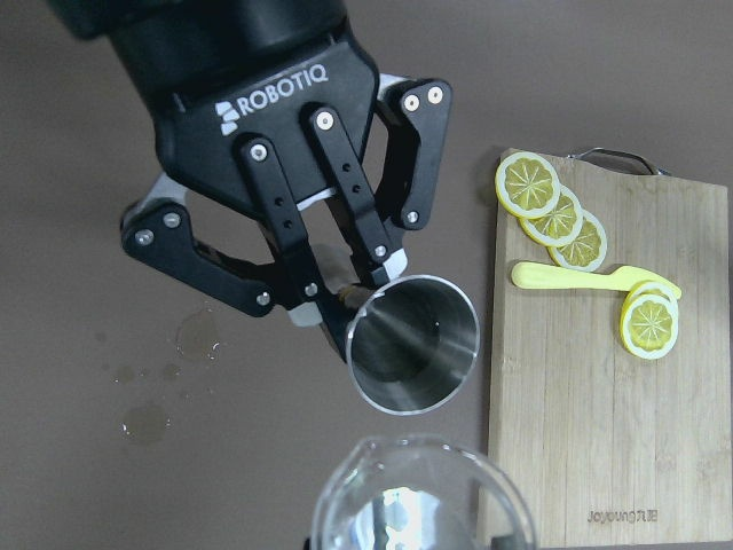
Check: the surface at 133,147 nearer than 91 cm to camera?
Yes.
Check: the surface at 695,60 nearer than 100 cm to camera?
Yes.
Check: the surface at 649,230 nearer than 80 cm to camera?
Yes.
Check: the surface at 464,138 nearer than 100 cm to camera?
Yes.
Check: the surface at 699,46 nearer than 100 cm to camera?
Yes.
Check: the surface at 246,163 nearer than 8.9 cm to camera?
No.
